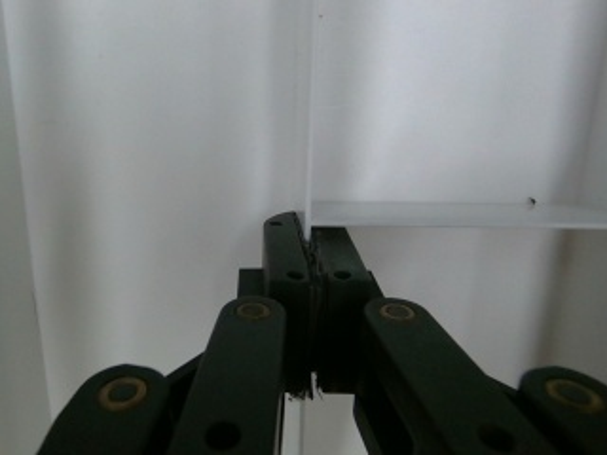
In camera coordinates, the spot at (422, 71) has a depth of 16.6 centimetres.
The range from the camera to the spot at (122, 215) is 17.0 centimetres.
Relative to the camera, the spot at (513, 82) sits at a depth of 17.0 centimetres.
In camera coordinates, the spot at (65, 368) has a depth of 17.9 centimetres.
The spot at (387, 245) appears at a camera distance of 17.5 centimetres.
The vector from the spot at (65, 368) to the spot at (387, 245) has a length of 15.5 centimetres.
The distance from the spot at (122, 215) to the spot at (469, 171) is 14.6 centimetres.
